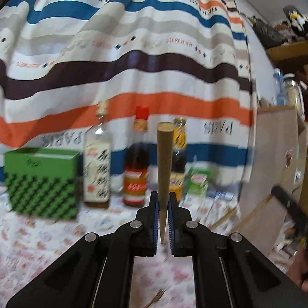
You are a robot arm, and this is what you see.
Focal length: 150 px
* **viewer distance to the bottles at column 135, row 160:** 35 centimeters
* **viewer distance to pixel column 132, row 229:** 7 centimeters
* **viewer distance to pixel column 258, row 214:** 37 centimeters
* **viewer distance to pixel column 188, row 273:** 27 centimeters
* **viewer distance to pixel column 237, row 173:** 43 centimeters
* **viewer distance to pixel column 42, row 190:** 22 centimeters
